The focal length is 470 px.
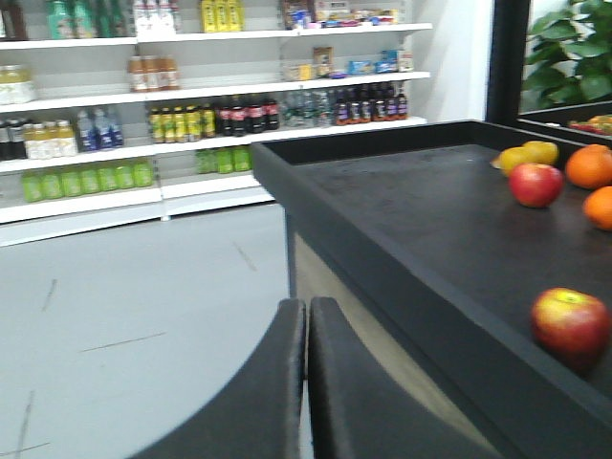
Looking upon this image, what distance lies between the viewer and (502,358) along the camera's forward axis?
444 mm

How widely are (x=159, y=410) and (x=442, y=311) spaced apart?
1.129 metres

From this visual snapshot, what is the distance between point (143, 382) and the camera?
1.502m

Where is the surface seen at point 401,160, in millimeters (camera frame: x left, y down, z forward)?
(-270, -155, 1320)

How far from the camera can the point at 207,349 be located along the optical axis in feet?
5.381

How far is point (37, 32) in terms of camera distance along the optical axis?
8.498ft

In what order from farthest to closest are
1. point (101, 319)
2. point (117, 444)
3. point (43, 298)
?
point (43, 298) > point (101, 319) > point (117, 444)

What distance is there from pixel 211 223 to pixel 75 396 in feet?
4.506

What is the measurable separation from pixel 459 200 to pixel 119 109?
243.4 centimetres

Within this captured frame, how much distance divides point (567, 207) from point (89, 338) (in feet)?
5.201

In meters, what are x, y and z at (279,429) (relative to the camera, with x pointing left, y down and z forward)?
(0.003, 0.029, 0.064)

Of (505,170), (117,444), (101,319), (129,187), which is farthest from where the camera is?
(129,187)

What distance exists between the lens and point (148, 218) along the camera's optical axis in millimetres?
2750

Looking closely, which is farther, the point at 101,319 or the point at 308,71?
the point at 308,71

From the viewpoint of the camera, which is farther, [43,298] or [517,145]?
[43,298]

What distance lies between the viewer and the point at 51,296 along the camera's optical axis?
6.633ft

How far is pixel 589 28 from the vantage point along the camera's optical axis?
8.508ft

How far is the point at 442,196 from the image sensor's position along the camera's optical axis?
1.031m

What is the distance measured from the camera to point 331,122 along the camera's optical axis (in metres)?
3.100

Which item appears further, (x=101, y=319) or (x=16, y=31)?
(x=16, y=31)

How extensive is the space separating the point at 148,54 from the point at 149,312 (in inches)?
65.15

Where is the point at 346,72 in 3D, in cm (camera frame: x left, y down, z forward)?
(-28.8, -97.5, 321.6)

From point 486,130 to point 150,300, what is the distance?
142.9 centimetres
